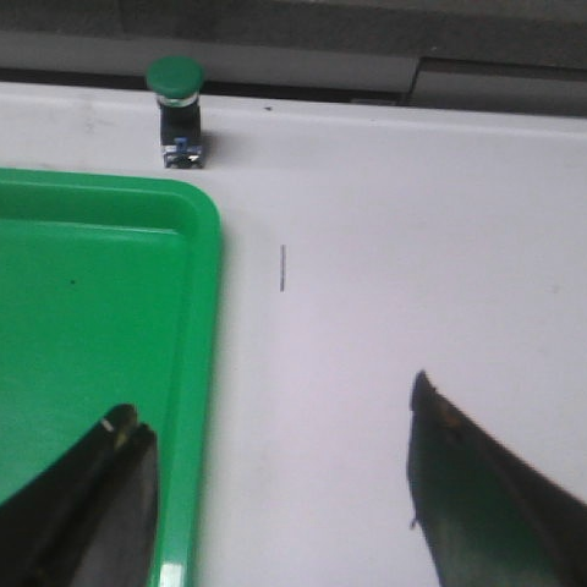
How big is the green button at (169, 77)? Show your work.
Physical span ≈ 3.7 cm
Edge pixels: (147, 77), (203, 77)
Span in pixels = 203 - 147 = 56 px
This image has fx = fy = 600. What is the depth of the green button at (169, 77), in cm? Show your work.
Distance from the camera = focal length * physical span / span in pixels = 600 * 3.7 / 56 = 39.6 cm
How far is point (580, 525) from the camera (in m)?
0.071
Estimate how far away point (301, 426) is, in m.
0.351
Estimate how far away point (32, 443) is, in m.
0.338
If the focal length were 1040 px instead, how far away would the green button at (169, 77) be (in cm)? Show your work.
Distance from the camera = focal length * physical span / span in pixels = 1040 * 3.7 / 56 = 68.7 cm
